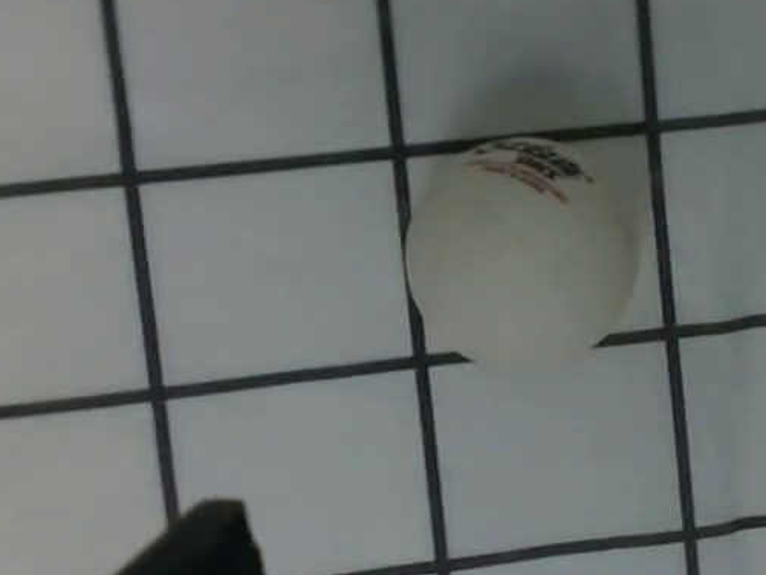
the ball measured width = 3.9cm
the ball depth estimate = 22.2cm
